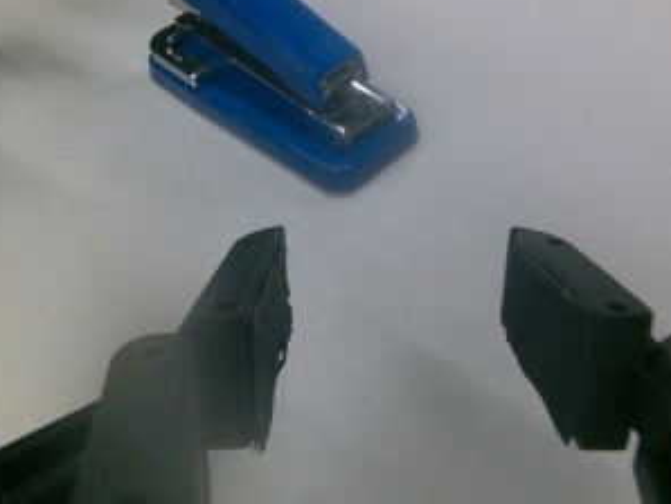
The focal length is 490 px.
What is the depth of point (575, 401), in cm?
7.3
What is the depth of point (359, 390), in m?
0.135
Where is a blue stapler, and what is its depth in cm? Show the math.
Pixel: (248, 59)
Endpoints: (230, 128), (309, 10)
Apparent size = √((309 − 230)² + (128 − 10)²) = 142 px
Real size ≈ 5.5 cm
Depth = focal length × real size / apparent size = 490 × 5.5 / 142 = 19.0 cm
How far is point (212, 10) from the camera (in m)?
0.189
